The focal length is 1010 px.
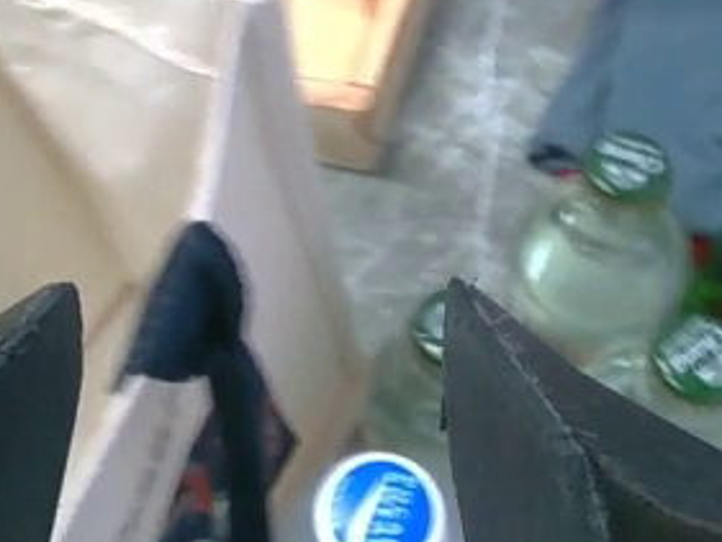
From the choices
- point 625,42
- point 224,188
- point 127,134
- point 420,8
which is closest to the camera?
point 224,188

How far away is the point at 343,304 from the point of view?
1.339 ft

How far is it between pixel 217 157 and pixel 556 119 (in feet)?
1.015

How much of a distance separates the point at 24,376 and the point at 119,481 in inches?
5.12

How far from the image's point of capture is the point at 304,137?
0.955ft

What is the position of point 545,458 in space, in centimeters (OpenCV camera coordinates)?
(1.6, 1.6, 8.8)

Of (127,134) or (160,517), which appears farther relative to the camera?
(127,134)

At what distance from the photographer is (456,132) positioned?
0.533 m

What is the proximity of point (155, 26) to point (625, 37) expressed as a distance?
0.994 feet

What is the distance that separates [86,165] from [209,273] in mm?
154

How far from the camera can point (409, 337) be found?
1.059 feet

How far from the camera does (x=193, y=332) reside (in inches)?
8.26

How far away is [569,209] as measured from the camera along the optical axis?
0.346 metres

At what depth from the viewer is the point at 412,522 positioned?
9.39 inches

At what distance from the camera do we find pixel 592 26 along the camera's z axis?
0.530 m

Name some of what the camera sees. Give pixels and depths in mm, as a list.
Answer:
- blue-capped bottle [381, 517]: 239 mm
- black strap handle [229, 448]: 256 mm

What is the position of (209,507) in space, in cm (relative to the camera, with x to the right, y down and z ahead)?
(-4.8, 7.4, 32.3)

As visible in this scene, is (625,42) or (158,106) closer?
(158,106)
